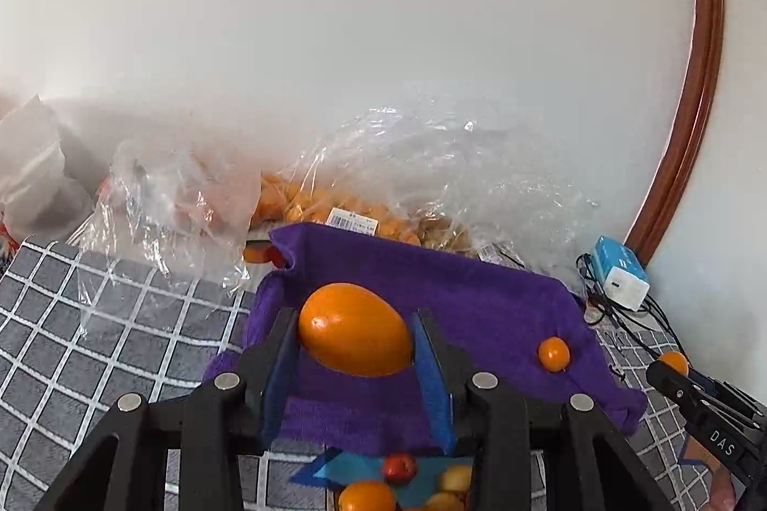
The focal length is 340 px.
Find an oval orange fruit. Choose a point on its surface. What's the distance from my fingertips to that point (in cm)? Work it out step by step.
Where the fingertips would meet: at (354, 319), depth ≈ 13.1 cm
Oval orange fruit: at (355, 329), depth ≈ 10.2 cm
Ahead = object depth - fingertip depth = 10.2 - 13.1 = -2.9 cm
Right of the fingertips ≈ 0.0 cm
Down from the fingertips ≈ -0.4 cm
Distance = √(ahead² + right² + down²) = √((-2.9)² + 0.0² + (-0.4)²) = 2.9 cm
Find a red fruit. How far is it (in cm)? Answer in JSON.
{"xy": [400, 468], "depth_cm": 16.9}
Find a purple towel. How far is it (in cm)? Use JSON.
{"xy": [469, 290], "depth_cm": 35.8}
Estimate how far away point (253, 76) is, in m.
0.39
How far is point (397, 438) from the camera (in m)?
0.18
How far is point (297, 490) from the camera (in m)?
0.16
